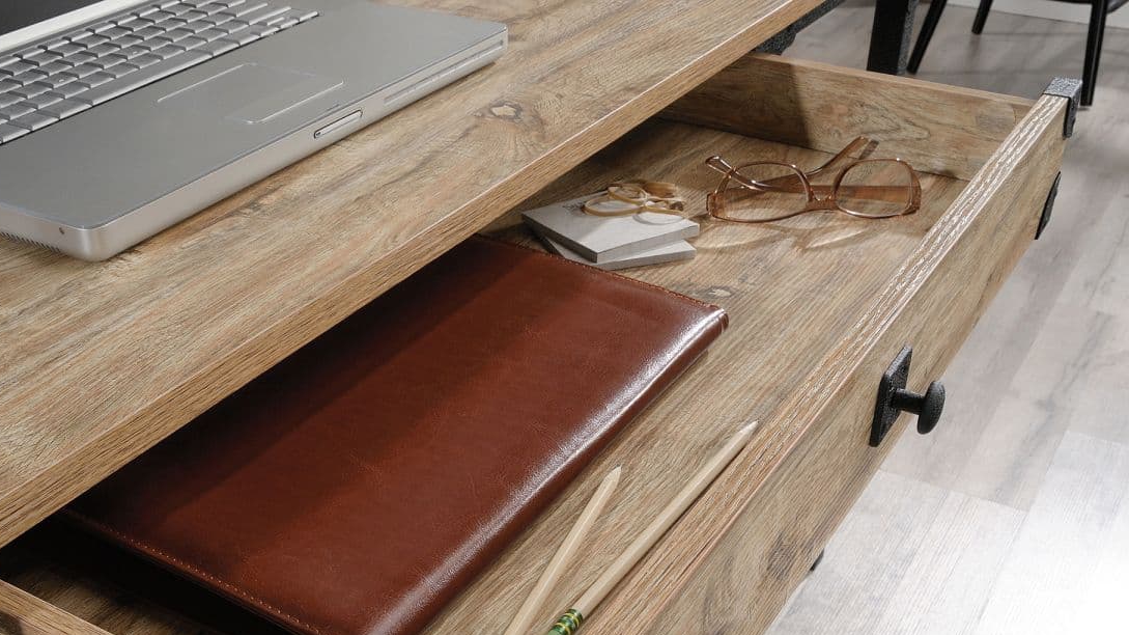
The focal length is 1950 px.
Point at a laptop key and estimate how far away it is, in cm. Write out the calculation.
Position in the image: (144, 76)
Opposite edges: (82, 100), (207, 54)
Apparent size = √((207 - 82)² + (100 - 54)²) = 133 px
Actual size ≈ 7.0 cm
Distance from the camera = focal length × actual size / apparent size = 1950 × 7.0 / 133 = 102.6 cm
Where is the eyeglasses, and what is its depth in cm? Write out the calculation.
Position in the image: (808, 194)
Opposite edges: (706, 197), (920, 182)
Apparent size = √((920 - 706)² + (197 - 182)²) = 215 px
Actual size ≈ 14.8 cm
Distance from the camera = focal length × actual size / apparent size = 1950 × 14.8 / 215 = 134.2 cm
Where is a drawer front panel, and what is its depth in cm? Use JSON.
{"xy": [742, 556], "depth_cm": 93.8}
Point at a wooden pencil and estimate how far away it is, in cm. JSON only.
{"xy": [525, 614], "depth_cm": 93.3}
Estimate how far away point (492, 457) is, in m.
1.005
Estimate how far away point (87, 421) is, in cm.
81.6
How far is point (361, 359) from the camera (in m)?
1.086
